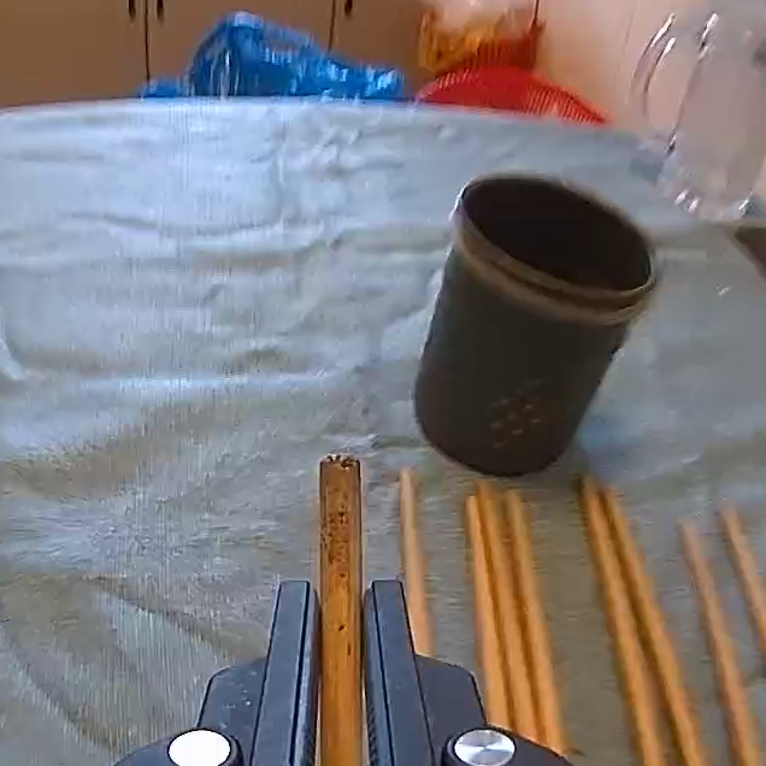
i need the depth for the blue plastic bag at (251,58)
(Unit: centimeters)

That's 87 cm.

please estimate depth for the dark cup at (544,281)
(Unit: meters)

Looks like 0.24 m.

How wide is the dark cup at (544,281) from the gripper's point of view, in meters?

Just about 0.07 m.

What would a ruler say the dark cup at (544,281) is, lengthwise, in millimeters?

My estimate is 125 mm.

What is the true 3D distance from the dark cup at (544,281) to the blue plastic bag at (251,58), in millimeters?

About 769 mm apart.

